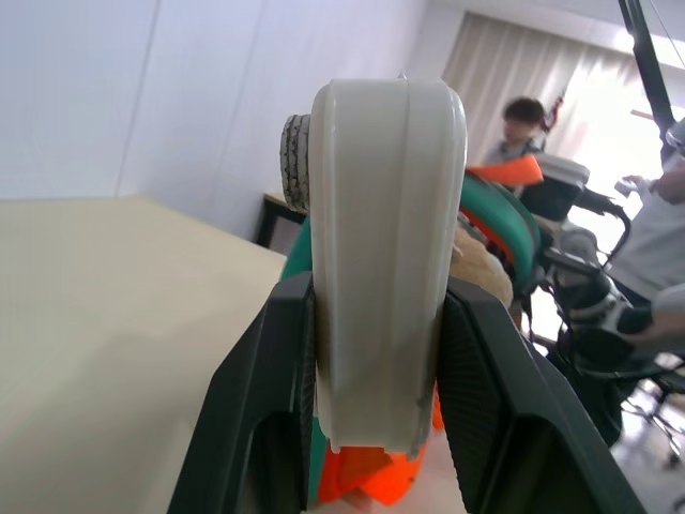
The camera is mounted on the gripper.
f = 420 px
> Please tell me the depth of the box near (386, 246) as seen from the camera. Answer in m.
0.076
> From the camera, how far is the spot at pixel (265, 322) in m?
0.072
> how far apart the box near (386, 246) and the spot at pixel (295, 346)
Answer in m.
0.024
